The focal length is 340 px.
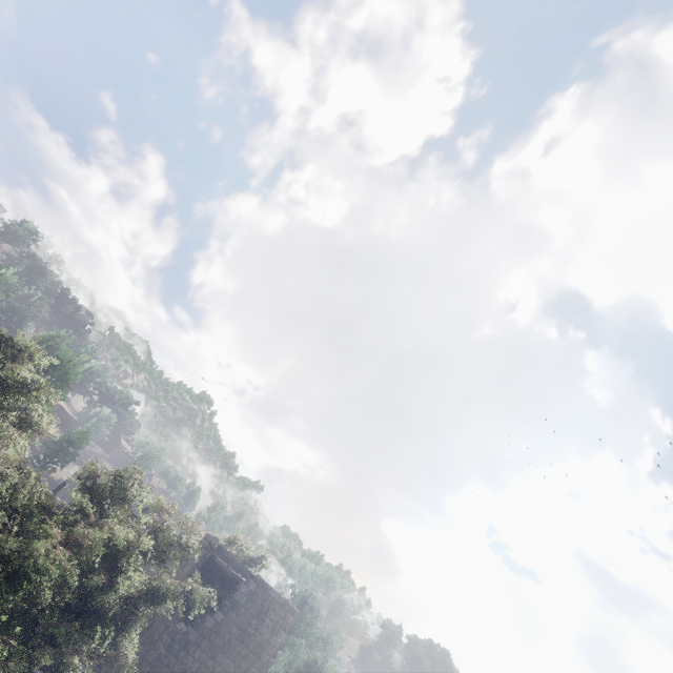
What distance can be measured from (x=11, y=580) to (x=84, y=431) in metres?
34.4

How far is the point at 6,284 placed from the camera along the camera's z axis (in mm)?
41188

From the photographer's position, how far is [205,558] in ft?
73.5

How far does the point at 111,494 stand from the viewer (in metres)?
12.3

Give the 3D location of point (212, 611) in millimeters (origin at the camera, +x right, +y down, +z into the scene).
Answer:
(-8354, 18591, 22750)

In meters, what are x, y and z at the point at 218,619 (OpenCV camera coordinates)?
(-6.52, 15.62, 18.55)

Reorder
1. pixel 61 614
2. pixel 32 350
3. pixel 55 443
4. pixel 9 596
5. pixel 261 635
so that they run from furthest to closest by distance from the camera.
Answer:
pixel 55 443 > pixel 261 635 > pixel 32 350 > pixel 61 614 > pixel 9 596

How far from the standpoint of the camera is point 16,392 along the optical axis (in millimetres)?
13906

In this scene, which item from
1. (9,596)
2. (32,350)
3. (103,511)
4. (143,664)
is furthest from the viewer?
(143,664)

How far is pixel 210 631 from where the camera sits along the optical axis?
59.9ft

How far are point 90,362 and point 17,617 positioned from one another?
79941 millimetres

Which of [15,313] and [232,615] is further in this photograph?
[15,313]

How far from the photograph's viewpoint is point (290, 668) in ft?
102

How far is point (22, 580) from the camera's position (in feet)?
24.9

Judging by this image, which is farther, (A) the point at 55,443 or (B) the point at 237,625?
(A) the point at 55,443

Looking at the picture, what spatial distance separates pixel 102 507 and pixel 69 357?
72.6 feet

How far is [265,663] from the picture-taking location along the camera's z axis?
19297 millimetres

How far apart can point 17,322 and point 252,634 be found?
2148 inches

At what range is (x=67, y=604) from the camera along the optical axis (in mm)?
10734

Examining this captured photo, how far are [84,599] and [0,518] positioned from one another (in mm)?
4868

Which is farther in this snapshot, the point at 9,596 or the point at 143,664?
the point at 143,664

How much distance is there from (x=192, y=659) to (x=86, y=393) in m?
75.7

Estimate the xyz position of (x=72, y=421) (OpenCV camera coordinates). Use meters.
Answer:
(-33.97, 10.87, 43.22)
